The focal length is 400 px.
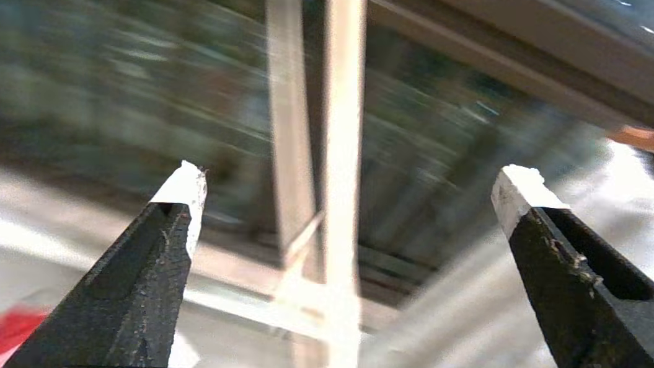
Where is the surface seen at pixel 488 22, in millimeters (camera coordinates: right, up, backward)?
(288, 288, -725)

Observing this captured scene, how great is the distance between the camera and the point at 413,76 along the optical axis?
82.3cm

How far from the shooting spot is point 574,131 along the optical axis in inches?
32.84

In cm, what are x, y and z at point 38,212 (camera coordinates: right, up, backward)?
(-82.0, -8.1, -111.6)

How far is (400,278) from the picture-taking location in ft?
4.09

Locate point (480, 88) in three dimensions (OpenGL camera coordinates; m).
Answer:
(0.306, 0.192, -0.815)

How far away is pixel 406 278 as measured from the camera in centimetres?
124.4

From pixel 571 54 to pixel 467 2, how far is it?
220 mm

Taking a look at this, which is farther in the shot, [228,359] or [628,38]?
[228,359]

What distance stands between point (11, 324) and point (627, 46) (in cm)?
125.4

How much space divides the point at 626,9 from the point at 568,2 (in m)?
0.10

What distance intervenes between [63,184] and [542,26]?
1276mm

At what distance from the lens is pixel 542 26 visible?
28.40 inches

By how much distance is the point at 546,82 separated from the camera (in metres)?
0.75

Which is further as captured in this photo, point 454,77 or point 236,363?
point 236,363

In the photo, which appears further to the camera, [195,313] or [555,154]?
[195,313]

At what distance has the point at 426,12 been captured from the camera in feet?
2.37

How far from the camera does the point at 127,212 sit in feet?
3.79

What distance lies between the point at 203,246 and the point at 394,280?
1.936 ft

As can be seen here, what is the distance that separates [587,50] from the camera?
0.73 metres

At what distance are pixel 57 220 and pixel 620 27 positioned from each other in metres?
1.40
